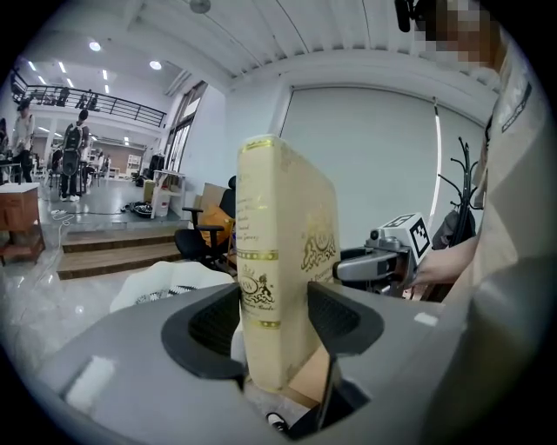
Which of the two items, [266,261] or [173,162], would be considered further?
[173,162]

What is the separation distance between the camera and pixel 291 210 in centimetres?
9.6

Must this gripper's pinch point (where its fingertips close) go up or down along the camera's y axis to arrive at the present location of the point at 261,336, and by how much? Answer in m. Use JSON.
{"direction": "down", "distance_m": 0.034}

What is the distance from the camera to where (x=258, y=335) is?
0.259ft

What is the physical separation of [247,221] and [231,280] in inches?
35.23

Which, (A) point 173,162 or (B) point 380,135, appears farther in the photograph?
(A) point 173,162

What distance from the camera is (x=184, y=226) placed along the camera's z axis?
1992 millimetres

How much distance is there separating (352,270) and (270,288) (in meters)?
0.122

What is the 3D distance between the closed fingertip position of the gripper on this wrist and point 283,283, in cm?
2.9

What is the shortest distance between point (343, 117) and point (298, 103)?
2.026ft

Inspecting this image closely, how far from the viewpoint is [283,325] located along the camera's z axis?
8.1 cm

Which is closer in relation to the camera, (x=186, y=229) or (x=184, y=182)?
(x=186, y=229)

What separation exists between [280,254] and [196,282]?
94.8 centimetres

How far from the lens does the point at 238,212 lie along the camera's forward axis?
0.089 meters

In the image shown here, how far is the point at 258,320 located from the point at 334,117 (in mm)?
1698

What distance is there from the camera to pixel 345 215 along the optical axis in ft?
3.736

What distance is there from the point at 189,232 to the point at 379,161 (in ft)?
6.702

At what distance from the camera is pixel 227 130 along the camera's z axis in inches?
66.03

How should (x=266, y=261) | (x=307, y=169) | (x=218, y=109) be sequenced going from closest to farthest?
(x=266, y=261) → (x=307, y=169) → (x=218, y=109)

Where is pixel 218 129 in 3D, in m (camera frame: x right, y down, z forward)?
(-0.925, -1.487, 1.808)

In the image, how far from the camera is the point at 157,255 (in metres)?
1.225

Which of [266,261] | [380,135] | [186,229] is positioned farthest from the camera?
[186,229]

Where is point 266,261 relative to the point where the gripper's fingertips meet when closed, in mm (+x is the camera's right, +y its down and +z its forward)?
(-13, -27, -29)

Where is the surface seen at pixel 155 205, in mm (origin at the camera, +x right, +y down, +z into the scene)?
(-1839, -213, 1613)

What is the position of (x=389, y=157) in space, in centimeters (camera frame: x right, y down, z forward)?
(104.7, -56.3, 90.2)

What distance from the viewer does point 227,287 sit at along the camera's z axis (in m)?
0.081

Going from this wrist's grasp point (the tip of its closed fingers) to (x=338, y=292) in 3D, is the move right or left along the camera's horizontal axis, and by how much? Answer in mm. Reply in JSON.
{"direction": "right", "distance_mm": 30}
